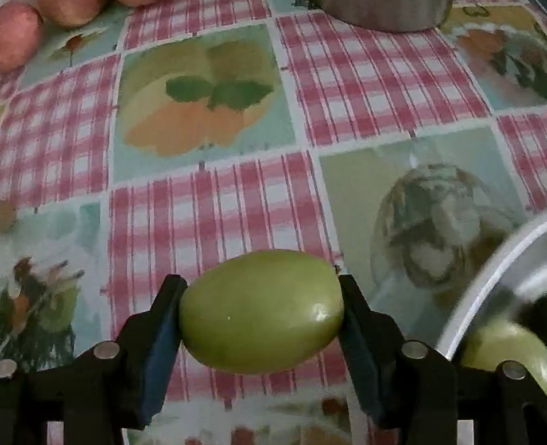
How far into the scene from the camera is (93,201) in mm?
200

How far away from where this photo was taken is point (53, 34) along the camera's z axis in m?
0.277

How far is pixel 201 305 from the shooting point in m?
0.101

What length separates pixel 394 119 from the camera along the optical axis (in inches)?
7.70

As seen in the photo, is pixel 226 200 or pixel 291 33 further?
pixel 291 33

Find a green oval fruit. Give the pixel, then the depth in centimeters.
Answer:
(261, 311), 9.6 centimeters

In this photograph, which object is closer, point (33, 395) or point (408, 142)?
point (33, 395)

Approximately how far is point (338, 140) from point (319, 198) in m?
0.037

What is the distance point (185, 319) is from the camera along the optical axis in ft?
0.340

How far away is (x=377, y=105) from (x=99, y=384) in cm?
20.0

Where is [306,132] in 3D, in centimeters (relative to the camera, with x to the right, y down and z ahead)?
(2.0, -5.2, 19.9)

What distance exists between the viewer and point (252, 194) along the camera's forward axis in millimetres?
190

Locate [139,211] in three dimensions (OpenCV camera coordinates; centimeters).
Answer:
(-7.8, -0.6, 19.4)

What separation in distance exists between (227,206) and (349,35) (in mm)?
153

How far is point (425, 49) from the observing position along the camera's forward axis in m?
0.214

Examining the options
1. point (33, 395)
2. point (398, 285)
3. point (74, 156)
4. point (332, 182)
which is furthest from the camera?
point (74, 156)

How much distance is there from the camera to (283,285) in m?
0.099

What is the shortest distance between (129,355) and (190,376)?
0.094 meters
